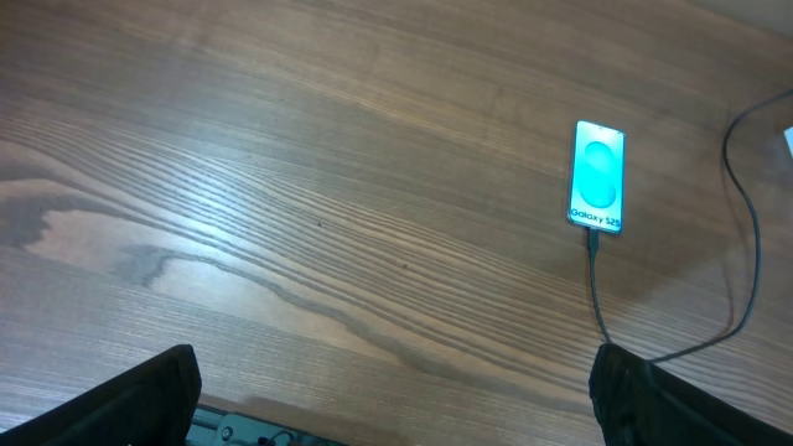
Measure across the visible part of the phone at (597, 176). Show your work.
True size ≈ 6.7 cm
Opposite edges: (572, 174), (622, 178)
Size in the image = √((622 - 572)² + (178 - 174)²) = 50 px
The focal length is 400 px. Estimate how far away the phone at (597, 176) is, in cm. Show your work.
Distance = focal length · true size / size in the image = 400 · 6.7 / 50 = 53.6 cm
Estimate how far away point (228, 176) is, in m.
0.443
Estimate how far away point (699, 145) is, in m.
0.551
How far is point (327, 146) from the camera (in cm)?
46.9
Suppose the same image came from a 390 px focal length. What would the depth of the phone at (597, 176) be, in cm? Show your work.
Distance = focal length · true size / size in the image = 390 · 6.7 / 50 = 52.3 cm
